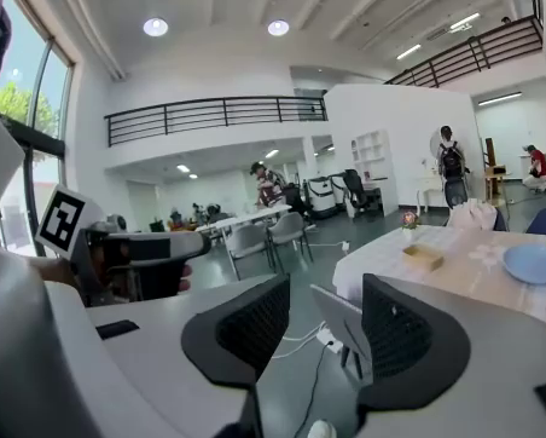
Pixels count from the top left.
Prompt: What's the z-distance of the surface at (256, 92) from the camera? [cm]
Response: Roughly 442.1 centimeters.

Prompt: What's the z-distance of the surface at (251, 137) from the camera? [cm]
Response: Roughly 444.4 centimeters.

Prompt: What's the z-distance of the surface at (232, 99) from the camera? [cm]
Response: Roughly 424.8 centimeters.

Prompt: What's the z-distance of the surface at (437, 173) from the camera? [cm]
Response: Roughly 224.3 centimeters.

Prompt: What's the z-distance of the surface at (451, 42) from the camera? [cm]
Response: Roughly 254.9 centimeters.

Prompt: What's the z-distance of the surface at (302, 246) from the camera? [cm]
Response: Roughly 295.4 centimeters.

